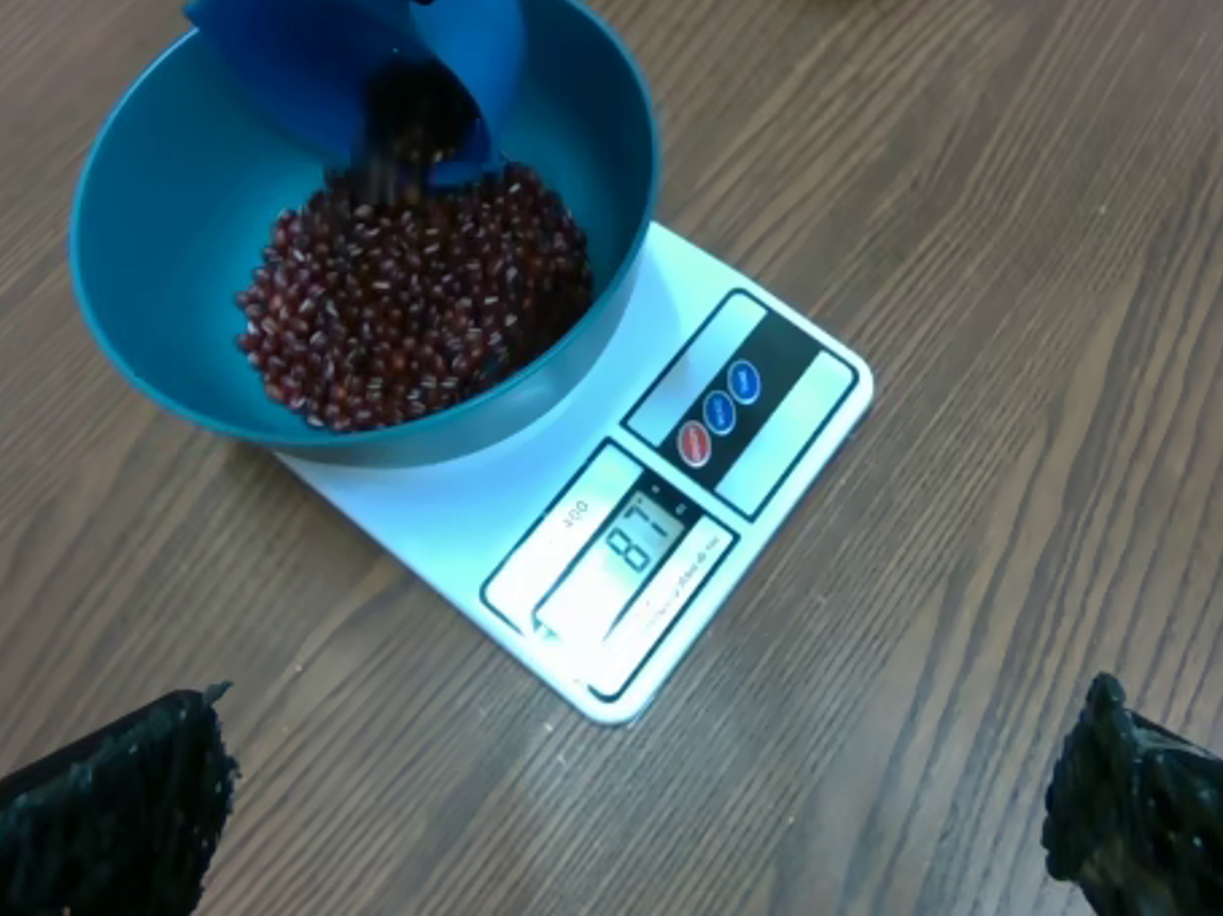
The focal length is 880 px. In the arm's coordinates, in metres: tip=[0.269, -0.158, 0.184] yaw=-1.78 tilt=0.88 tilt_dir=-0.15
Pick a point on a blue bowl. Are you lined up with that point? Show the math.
Blue bowl: pixel (200, 171)
Spot straight below the gripper: (695, 796)
Offset right in the picture: about -0.157 m
Offset up in the picture: about 0.187 m
Picture right, in the arm's axes = (cos(yaw), sin(yaw)) = (cos(-1.78), sin(-1.78)) = (-0.208, -0.978)
Picture up, in the arm's axes = (-sin(yaw), cos(yaw)) = (0.978, -0.208)
Move = offset right * picture right + offset up * picture up = -0.157 * (-0.208, -0.978) + 0.187 * (0.978, -0.208) = (0.216, 0.115) m
New position = tip + move = (0.269, -0.158) + (0.216, 0.115) = (0.485, -0.043) m
Length of the move = sqrt(0.216^2 + 0.115^2) = 0.245 m
Lined up (within 0.02 m)? 0.245 >= 0.02, so no
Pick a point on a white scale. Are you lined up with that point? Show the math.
White scale: pixel (588, 529)
Spot straight below the gripper: (695, 796)
Offset right in the picture: about -0.034 m
Offset up in the picture: about 0.081 m
Picture right, in the arm's axes = (cos(yaw), sin(yaw)) = (cos(-1.78), sin(-1.78)) = (-0.208, -0.978)
Picture up, in the arm's axes = (-sin(yaw), cos(yaw)) = (0.978, -0.208)
Move = offset right * picture right + offset up * picture up = -0.034 * (-0.208, -0.978) + 0.081 * (0.978, -0.208) = (0.086, 0.016) m
New position = tip + move = (0.269, -0.158) + (0.086, 0.016) = (0.355, -0.142) m
Length of the move = sqrt(0.086^2 + 0.016^2) = 0.087 m
Lined up (within 0.02 m)? 0.087 >= 0.02, so no
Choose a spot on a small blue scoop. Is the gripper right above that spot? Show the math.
Small blue scoop: pixel (303, 25)
Spot straight below the gripper: (695, 796)
Offset right in the picture: about -0.114 m
Offset up in the picture: about 0.214 m
Picture right, in the arm's axes = (cos(yaw), sin(yaw)) = (cos(-1.78), sin(-1.78)) = (-0.208, -0.978)
Picture up, in the arm's axes = (-sin(yaw), cos(yaw)) = (0.978, -0.208)
Move = offset right * picture right + offset up * picture up = -0.114 * (-0.208, -0.978) + 0.214 * (0.978, -0.208) = (0.233, 0.067) m
New position = tip + move = (0.269, -0.158) + (0.233, 0.067) = (0.502, -0.091) m
Length of the move = sqrt(0.233^2 + 0.067^2) = 0.242 m
Lined up (within 0.02 m)? 0.242 >= 0.02, so no
